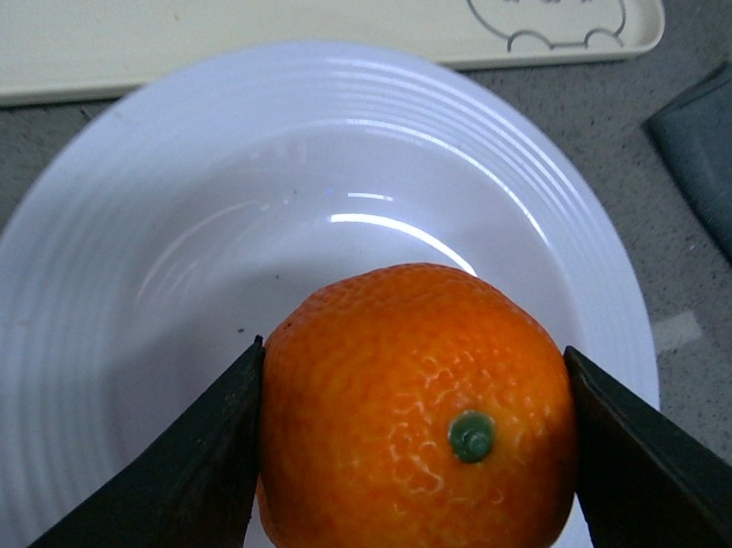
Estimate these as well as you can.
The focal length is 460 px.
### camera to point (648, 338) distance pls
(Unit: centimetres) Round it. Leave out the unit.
18

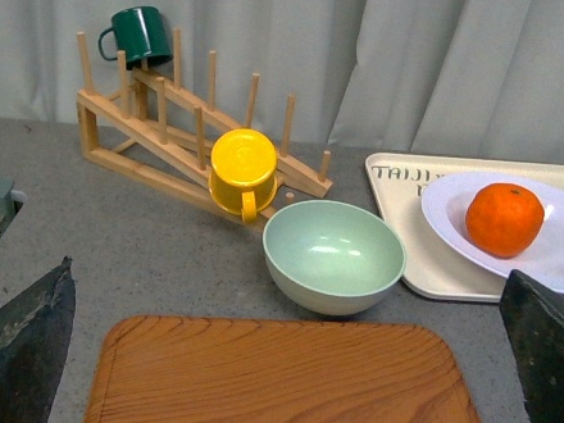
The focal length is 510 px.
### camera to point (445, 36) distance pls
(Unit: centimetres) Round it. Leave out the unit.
71

